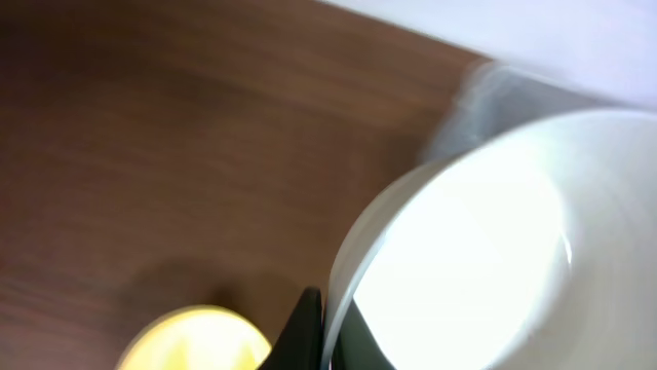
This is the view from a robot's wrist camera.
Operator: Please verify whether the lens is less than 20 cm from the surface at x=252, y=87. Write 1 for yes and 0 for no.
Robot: 0
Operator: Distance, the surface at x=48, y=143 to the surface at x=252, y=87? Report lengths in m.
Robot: 0.20 m.
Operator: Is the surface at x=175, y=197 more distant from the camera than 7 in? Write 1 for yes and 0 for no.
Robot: 1
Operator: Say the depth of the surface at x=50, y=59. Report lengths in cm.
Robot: 34 cm.
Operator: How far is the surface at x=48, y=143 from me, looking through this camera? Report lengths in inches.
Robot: 13 in.
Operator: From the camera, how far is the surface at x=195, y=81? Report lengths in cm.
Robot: 36 cm.
